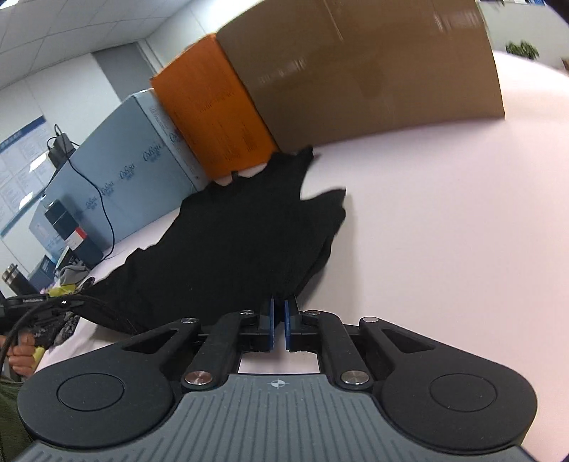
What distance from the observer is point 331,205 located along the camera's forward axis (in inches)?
11.78

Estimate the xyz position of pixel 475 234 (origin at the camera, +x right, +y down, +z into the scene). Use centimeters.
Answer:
(17.5, -0.4, 18.2)

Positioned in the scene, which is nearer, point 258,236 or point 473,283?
point 473,283

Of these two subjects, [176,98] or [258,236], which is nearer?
[258,236]

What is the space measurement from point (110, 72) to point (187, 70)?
145.61 inches

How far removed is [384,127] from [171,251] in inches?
16.43

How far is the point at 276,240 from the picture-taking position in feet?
0.973

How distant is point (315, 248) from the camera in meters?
0.247

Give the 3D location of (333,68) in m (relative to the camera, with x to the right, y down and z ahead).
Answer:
(0.095, -0.273, 0.354)

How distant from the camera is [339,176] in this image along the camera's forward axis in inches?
14.29

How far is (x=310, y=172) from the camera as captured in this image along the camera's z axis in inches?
16.34

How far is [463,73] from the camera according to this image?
0.865 ft

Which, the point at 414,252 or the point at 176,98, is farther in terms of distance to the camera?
the point at 176,98

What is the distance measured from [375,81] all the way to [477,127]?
177 mm

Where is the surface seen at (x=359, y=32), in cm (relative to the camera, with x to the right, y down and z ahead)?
(12.9, -31.0, 29.4)

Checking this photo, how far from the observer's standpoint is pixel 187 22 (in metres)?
2.935

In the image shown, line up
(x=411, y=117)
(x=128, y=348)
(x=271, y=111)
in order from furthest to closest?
(x=271, y=111) → (x=411, y=117) → (x=128, y=348)

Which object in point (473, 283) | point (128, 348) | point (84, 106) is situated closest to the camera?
point (128, 348)

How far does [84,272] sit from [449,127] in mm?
937

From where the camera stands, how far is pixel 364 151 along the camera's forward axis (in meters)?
0.384

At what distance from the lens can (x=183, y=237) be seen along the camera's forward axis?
0.443 m

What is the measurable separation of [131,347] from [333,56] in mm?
442

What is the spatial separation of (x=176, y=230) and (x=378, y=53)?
471 mm
